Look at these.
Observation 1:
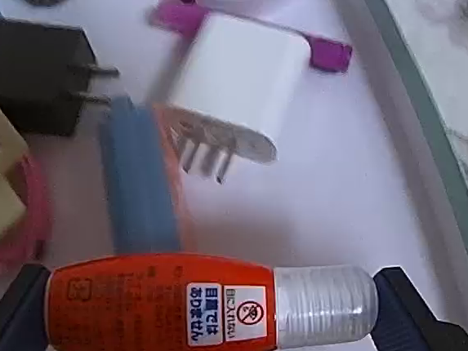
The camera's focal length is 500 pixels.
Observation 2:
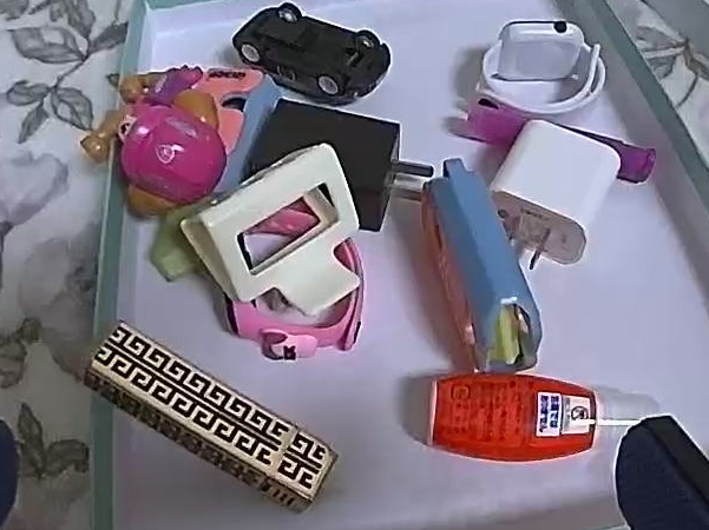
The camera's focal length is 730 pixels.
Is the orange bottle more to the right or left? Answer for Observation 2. right
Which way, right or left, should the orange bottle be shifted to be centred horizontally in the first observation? right
